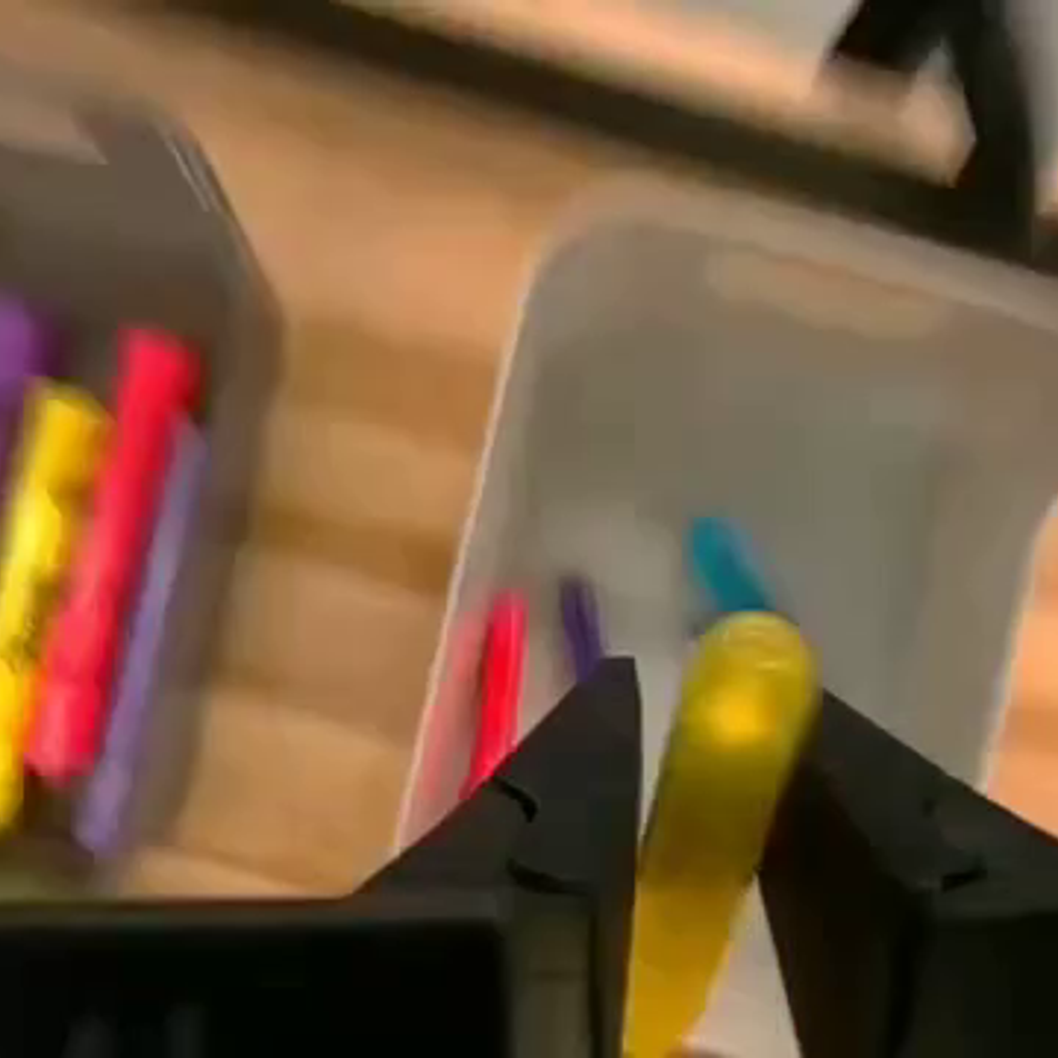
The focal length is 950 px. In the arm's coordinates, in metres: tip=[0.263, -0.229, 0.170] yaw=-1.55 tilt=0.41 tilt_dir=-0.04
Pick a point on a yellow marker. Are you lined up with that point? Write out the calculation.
Yellow marker: pixel (695, 800)
Spot straight below the gripper: (698, 693)
Gap right in the picture ~ -0.003 m
Gap up in the picture ~ -0.006 m
Picture right, in the arm's axes = (cos(yaw), sin(yaw)) = (cos(-1.55), sin(-1.55)) = (0.021, -1.000)
Picture up, in the arm's axes = (-sin(yaw), cos(yaw)) = (1.000, 0.021)
Move = gap right * picture right + gap up * picture up = -0.003 * (0.021, -1.000) + (-0.006) * (1.000, 0.021) = (-0.006, 0.003) m
Target = tip + move = (0.263, -0.229) + (-0.006, 0.003) = (0.257, -0.226) m
Length of the move = sqrt((-0.006)**2 + 0.003**2) = 0.007 m
Lined up (within 0.02 m)? 0.007 < 0.02, so yes
